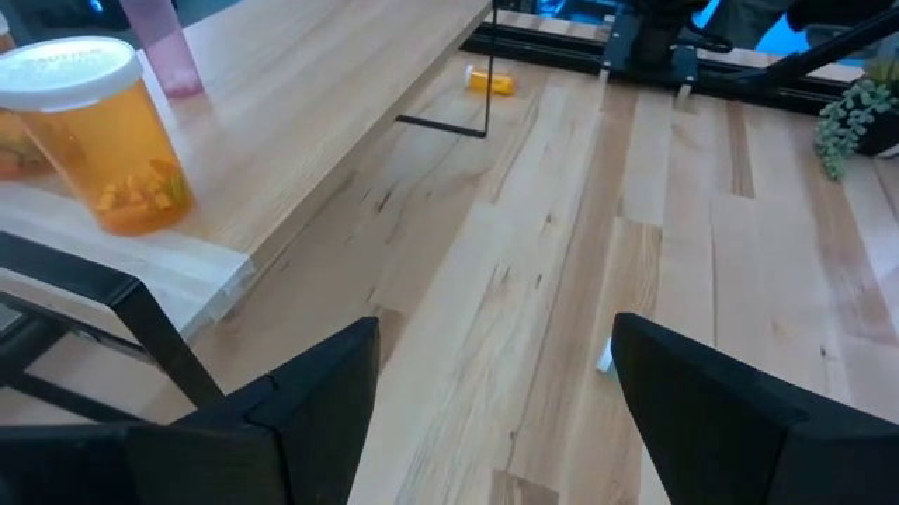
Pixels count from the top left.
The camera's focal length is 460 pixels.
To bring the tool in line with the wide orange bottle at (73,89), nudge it left.
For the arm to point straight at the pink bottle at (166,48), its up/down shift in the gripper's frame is 79 mm up.
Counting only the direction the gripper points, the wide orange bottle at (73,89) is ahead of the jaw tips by 57 mm.
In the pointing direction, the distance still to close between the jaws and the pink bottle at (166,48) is 181 mm.
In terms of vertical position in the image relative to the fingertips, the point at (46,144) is further up.
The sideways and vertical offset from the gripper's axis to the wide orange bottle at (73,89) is 132 mm to the left and 57 mm up.
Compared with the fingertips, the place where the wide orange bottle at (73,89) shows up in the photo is higher.
